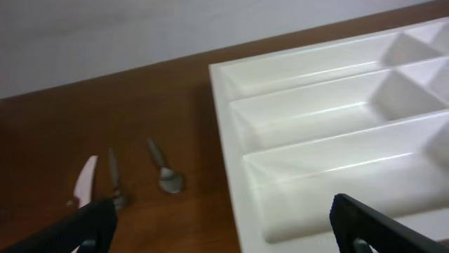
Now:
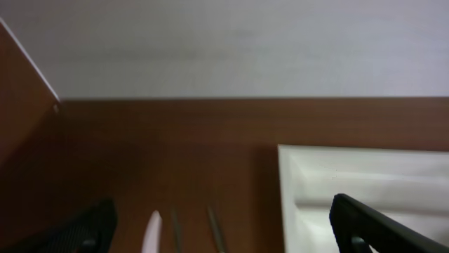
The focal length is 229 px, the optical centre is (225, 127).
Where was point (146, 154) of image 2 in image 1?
[83, 116]
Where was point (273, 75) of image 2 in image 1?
[204, 24]
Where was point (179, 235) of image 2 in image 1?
[117, 167]
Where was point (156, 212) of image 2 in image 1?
[93, 156]
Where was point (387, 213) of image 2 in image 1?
[327, 98]
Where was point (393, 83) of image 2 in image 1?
[316, 11]
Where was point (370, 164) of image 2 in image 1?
[301, 61]
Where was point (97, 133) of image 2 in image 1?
[31, 114]
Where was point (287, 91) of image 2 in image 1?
[222, 40]
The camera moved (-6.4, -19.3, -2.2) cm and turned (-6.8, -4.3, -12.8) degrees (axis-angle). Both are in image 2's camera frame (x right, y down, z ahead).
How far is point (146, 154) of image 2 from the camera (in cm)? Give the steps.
In image 1: (83, 116)
Lens distortion: small
Corrected for the turn = (83, 116) rotated by (6.8, 4.3, 12.8) degrees = (112, 61)
Shift in y = 61 - 154 = -93 px
Pixels from centre = 61 - 127 = -66 px
Depth = (focal length × move down - pixels from centre × move ahead) / shift = (229 × (-19.3) - (-66) × (-2.2)) / (-93) = (-4419.7 - 145.2) / (-93) = -4564.9 / (-93) = 49.1 cm
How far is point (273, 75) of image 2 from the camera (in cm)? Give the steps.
In image 1: (204, 24)
Lens distortion: small
Corrected for the turn = (204, 24) rotated by (6.8, 4.3, 12.8) degrees = (248, -11)
Shift in y = -11 - 75 = -86 px
Pixels from centre = -11 - 127 = -138 px
Depth = (focal length × move down - pixels from centre × move ahead) / shift = (229 × (-19.3) - (-138) × (-2.2)) / (-86) = (-4419.7 - 303.6) / (-86) = -4723.3 / (-86) = 54.9 cm
